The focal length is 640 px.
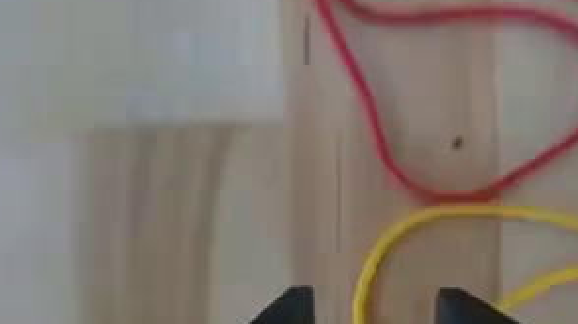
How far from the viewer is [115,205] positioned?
0.129 m

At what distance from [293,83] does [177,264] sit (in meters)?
0.043

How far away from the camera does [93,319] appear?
128mm

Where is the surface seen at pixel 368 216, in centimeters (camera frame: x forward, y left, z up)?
(12.8, -1.6, -1.1)

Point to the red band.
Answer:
(472,24)

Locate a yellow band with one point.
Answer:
(571, 268)

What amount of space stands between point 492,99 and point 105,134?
7.8 centimetres

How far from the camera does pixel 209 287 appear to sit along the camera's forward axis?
0.421ft

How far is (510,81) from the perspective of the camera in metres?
0.128

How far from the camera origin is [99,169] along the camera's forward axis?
12.9cm

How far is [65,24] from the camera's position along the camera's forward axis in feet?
0.426

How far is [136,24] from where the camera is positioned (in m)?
0.130

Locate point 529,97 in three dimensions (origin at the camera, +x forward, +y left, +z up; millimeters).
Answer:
(128, -49, 13)

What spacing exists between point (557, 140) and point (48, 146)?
0.337 ft

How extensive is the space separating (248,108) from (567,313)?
78 mm

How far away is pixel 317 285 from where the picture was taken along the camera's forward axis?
12.8cm
